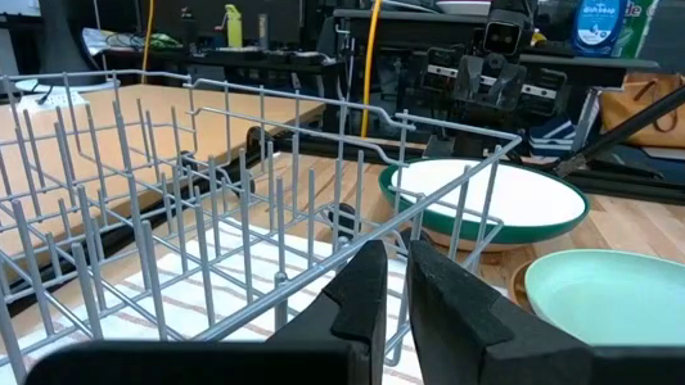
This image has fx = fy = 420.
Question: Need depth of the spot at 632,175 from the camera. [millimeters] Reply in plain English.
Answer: 764 mm or so.

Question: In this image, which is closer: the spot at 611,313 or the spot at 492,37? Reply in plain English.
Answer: The spot at 611,313, it seems.

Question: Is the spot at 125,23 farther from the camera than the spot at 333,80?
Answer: Yes.

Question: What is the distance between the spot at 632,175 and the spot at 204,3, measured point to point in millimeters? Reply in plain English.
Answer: 3252 mm or so.

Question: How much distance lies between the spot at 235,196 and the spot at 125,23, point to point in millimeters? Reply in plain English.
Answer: Estimated: 3511 mm.

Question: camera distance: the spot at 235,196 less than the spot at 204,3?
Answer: Yes.

